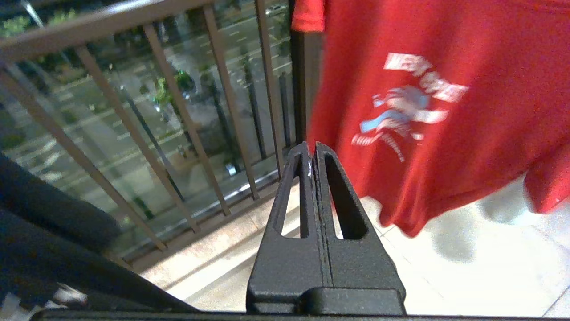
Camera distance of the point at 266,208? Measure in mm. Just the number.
1299
